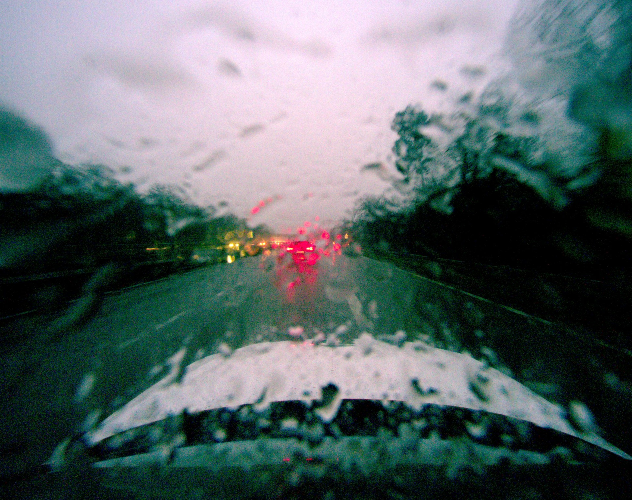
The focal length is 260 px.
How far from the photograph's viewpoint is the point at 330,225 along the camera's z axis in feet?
166

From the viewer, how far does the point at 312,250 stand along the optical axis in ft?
53.1

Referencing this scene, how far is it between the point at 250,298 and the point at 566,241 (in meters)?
7.63

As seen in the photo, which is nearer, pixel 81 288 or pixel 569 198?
pixel 569 198

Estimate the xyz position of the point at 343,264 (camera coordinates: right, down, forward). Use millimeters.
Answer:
(5491, 2665, 50420)

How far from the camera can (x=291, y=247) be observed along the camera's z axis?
1610 centimetres

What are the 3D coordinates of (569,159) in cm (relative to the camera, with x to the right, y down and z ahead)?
(539, -190, 523)

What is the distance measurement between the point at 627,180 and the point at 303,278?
13589mm

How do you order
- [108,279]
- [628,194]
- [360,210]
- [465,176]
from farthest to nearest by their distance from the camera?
[360,210], [465,176], [108,279], [628,194]

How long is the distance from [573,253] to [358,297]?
4.88 m

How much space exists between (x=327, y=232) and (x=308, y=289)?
42.4 meters

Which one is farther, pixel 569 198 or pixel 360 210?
pixel 360 210

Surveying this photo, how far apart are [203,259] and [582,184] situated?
65.2 ft

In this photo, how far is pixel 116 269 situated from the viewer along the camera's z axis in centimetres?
1188

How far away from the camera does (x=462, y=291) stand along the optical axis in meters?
7.70

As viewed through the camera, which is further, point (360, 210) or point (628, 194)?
point (360, 210)

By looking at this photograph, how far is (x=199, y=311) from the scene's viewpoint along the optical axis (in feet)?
20.3

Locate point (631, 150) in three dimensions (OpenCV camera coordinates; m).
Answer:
(6.14, -1.90, 4.73)

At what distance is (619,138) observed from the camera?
4.76 metres

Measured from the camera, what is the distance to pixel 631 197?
478cm

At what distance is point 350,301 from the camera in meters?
6.89

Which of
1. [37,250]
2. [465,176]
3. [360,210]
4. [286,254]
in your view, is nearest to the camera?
[37,250]

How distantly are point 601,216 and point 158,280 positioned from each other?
13.7 metres
